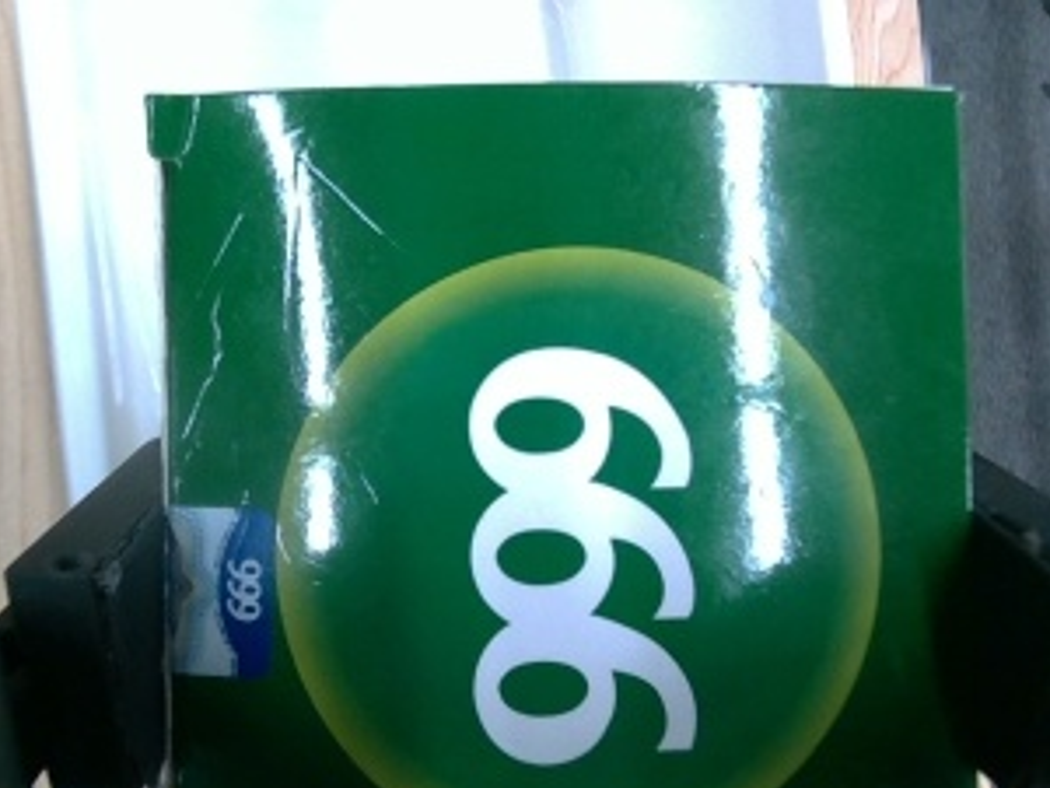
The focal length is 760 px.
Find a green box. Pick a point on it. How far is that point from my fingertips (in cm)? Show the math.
Where the fingertips would meet: pixel (541, 464), depth ≈ 11.2 cm
Green box: pixel (568, 394), depth ≈ 7.1 cm
Forward = object depth - fingertip depth = 7.1 - 11.2 = -4.1 cm
Right of the fingertips ≈ -0.1 cm
Down from the fingertips ≈ -0.9 cm
Total distance = √(forward² + right² + down²) = √((-4.1)² + (-0.1)² + (-0.9)²) = 4.2 cm
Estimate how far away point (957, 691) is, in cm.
7.3
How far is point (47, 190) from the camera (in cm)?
25.1
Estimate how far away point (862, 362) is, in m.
0.071
